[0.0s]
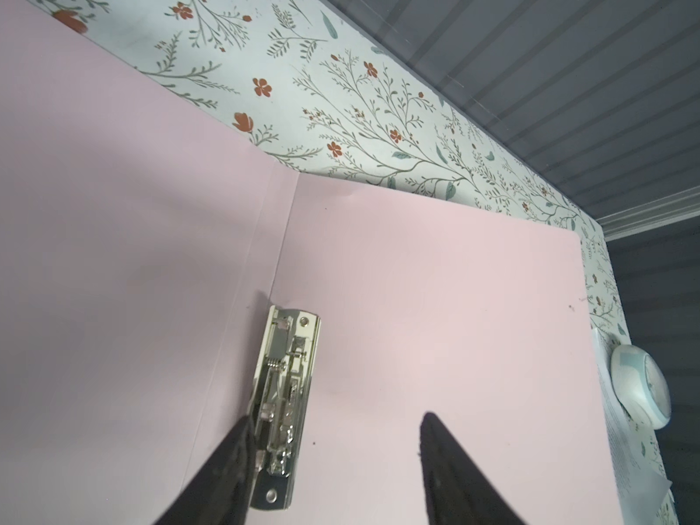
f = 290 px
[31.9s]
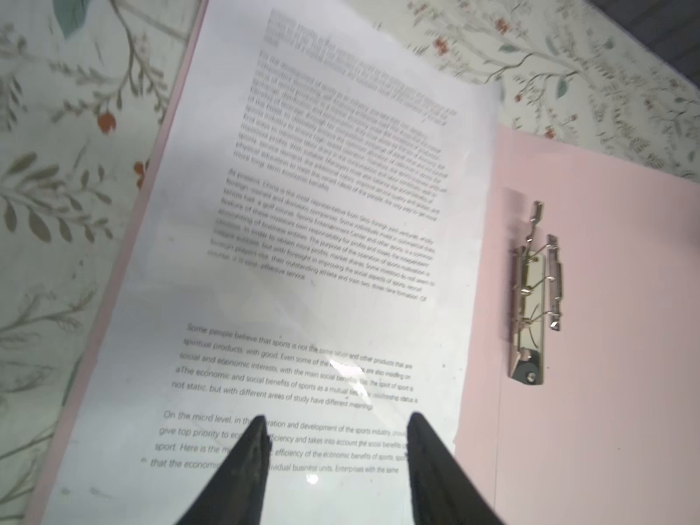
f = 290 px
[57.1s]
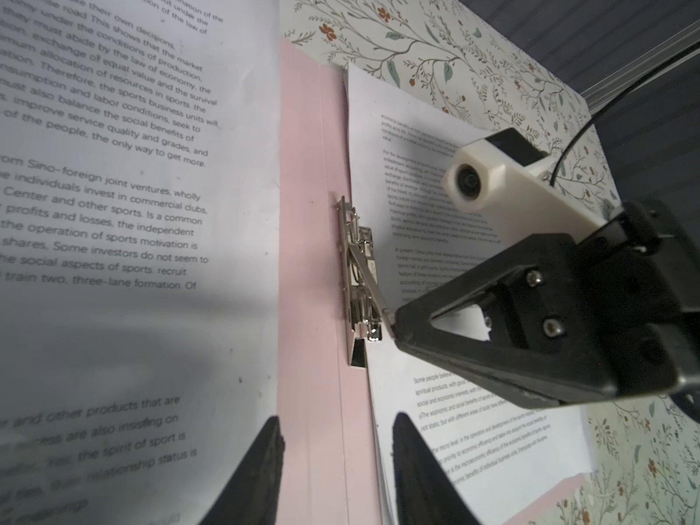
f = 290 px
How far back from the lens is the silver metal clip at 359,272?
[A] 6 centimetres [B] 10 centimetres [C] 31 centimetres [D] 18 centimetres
D
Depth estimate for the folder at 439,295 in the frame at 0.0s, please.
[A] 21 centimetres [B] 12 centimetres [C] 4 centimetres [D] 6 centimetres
A
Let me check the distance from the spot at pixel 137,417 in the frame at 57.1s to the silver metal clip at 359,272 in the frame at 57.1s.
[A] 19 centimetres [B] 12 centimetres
B
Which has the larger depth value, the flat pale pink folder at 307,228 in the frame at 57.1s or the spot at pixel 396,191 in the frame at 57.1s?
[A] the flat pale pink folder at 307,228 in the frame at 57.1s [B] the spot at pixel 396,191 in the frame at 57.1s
B
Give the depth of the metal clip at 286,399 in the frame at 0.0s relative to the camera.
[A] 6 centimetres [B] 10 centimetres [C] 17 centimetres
C
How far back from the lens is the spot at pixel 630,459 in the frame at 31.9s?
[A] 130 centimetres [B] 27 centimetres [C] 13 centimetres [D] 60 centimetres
B
